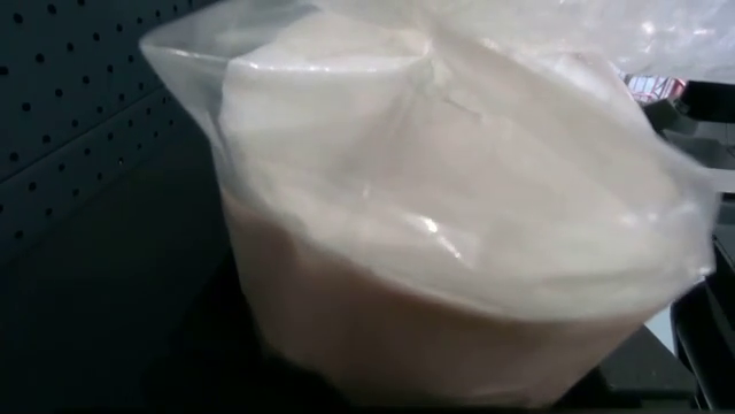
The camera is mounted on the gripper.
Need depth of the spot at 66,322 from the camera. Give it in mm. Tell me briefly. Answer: I'd say 237 mm.
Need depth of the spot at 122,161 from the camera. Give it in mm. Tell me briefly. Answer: I'd say 346 mm.
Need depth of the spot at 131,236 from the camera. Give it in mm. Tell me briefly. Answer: I'd say 292 mm.
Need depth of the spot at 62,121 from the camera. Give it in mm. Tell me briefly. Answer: I'd say 286 mm.
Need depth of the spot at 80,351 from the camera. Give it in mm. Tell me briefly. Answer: I'd say 226 mm.
